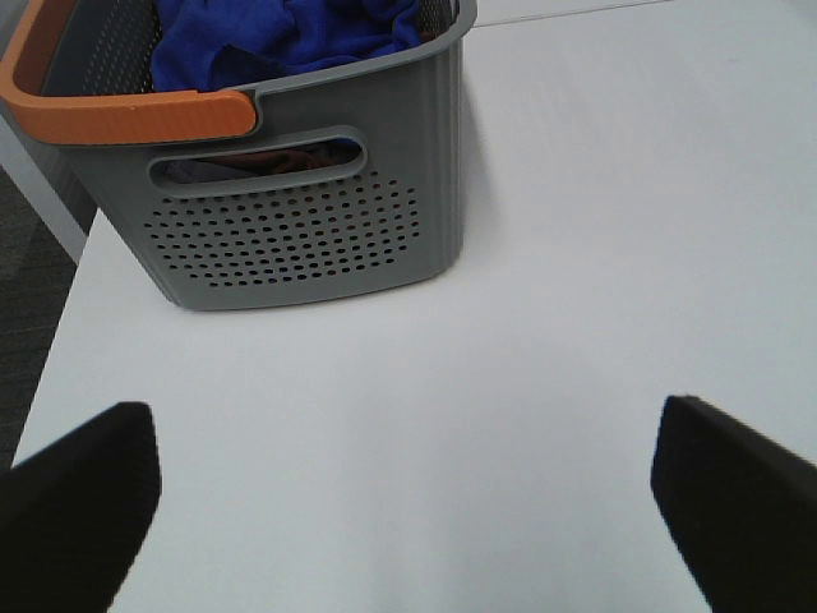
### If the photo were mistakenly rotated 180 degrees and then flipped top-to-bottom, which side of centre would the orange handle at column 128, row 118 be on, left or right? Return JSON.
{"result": "right"}

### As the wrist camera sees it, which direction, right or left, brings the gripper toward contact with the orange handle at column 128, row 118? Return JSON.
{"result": "left"}

